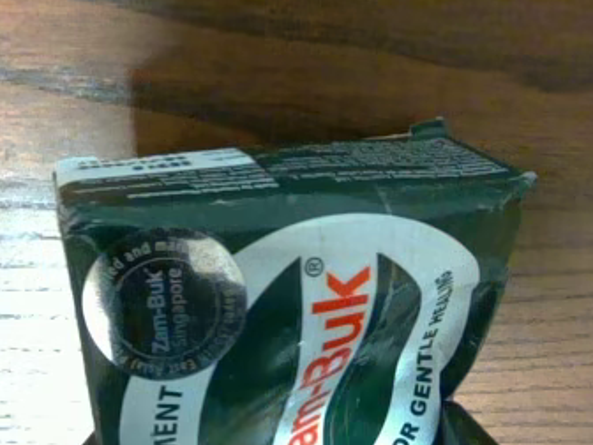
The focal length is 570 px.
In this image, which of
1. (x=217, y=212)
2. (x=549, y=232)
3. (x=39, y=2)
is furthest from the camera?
(x=549, y=232)

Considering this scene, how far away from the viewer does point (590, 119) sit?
0.346 feet

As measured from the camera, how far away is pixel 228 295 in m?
0.07

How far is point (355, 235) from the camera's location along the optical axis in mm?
68

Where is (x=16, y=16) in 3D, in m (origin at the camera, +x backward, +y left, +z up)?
(-0.090, 0.045, 0.033)

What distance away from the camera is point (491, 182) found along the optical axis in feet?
0.25

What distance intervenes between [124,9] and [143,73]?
0.01m

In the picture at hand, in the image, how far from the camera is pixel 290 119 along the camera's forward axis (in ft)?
0.33

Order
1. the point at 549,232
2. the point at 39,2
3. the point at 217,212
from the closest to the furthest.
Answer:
1. the point at 217,212
2. the point at 39,2
3. the point at 549,232

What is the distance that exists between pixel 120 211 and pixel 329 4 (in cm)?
5.5

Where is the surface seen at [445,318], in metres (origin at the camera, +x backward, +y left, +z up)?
(-0.078, -0.020, -0.013)

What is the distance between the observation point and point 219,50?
0.10 meters

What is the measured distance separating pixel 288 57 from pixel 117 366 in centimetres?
5.8

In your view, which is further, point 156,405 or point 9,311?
point 9,311

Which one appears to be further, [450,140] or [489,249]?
[450,140]

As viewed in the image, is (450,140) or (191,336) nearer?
(191,336)

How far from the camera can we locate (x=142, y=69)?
9.5cm

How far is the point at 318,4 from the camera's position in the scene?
95 mm

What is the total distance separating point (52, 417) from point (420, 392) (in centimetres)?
7.6

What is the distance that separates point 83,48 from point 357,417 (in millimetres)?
72

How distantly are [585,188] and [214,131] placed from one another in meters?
0.07

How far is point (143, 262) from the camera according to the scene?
0.06m

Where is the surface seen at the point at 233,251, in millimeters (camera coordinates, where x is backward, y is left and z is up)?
(-64, 7, -3)
